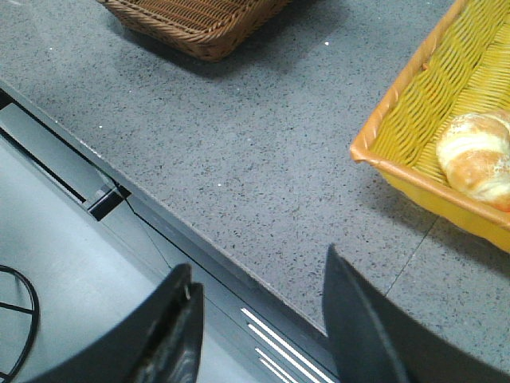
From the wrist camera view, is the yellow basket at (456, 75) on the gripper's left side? no
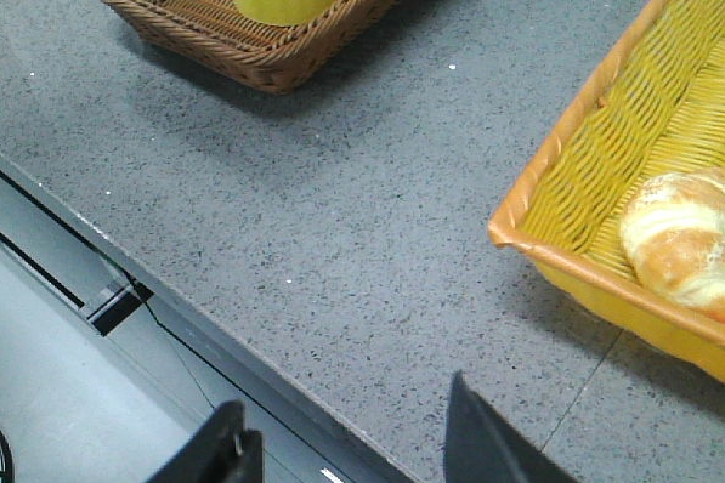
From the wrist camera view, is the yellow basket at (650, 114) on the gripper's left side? no
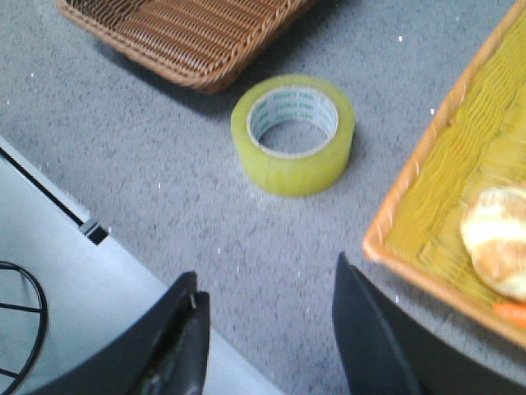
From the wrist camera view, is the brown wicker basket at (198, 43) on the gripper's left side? yes
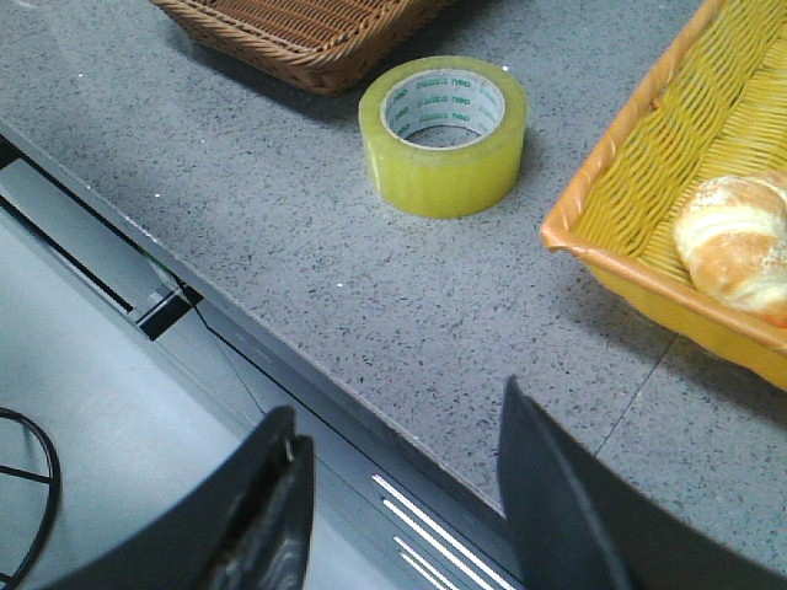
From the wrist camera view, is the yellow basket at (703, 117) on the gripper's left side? no
